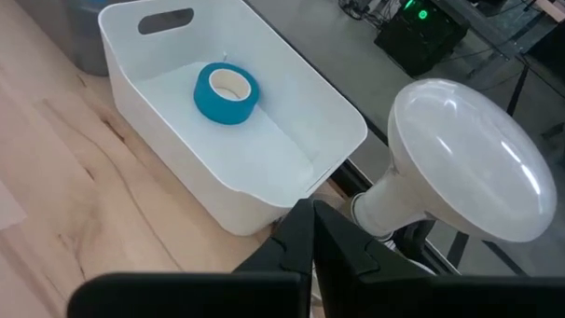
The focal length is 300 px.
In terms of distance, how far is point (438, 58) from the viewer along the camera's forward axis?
240.3 centimetres

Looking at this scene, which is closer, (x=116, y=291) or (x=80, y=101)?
(x=116, y=291)

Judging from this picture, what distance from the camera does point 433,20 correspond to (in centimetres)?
223.4

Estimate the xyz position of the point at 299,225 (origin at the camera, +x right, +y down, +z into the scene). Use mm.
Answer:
(5, 18, 82)

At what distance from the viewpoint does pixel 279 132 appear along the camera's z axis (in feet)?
1.073

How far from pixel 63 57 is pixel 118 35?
8.0 centimetres

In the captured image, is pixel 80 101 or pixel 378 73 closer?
pixel 80 101

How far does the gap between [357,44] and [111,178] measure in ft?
8.125

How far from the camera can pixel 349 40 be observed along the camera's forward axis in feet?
7.816

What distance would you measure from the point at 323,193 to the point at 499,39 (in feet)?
8.905

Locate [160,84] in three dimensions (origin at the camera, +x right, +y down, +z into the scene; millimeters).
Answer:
(-120, -73, 299)

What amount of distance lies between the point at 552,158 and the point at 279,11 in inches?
107.75

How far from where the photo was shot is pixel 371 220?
0.668 ft

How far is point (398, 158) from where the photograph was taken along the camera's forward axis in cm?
14.4

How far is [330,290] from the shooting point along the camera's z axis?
7.9 cm

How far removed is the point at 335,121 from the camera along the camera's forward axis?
0.283m

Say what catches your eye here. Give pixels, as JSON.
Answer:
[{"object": "white bin", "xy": [266, 200]}]
